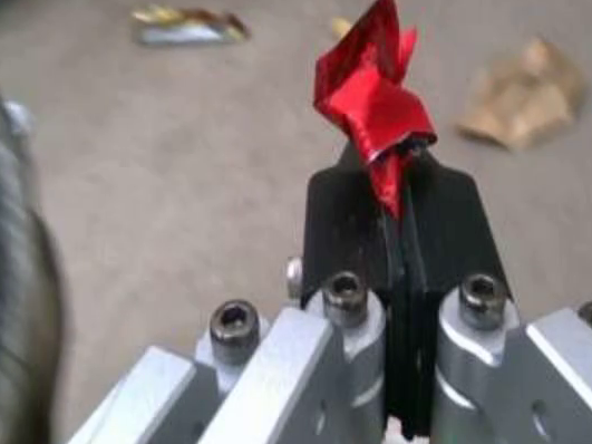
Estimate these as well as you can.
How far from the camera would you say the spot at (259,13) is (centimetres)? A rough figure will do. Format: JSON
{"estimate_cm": 104}

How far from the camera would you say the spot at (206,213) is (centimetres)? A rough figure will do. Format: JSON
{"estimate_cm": 76}

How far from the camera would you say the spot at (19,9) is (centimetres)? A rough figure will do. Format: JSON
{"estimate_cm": 113}

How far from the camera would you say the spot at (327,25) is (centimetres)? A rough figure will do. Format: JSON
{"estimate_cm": 99}

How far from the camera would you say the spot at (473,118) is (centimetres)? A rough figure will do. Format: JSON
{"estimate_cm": 78}

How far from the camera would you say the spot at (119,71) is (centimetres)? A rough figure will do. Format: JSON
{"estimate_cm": 97}

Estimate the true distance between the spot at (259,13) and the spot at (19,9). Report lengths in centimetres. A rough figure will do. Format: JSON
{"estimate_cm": 51}

